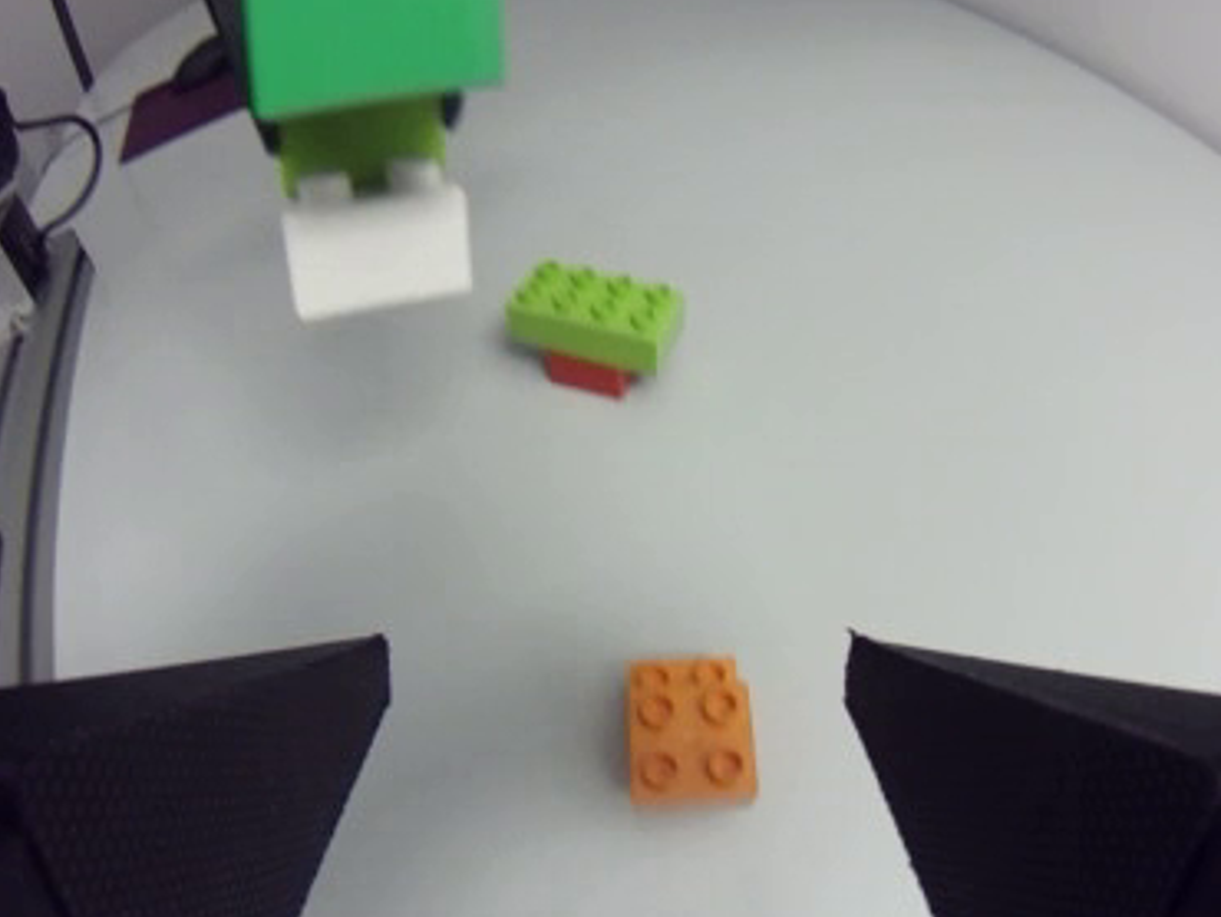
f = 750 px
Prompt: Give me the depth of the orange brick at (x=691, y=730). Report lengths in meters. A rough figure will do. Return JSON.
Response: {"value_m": 0.18}

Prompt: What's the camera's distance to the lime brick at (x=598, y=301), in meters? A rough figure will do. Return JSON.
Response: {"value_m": 0.28}

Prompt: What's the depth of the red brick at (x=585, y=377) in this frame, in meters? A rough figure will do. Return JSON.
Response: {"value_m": 0.30}

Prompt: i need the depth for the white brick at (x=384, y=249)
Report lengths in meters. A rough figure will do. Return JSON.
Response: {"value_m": 0.12}

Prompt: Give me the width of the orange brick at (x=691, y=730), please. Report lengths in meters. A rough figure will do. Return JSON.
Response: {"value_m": 0.03}

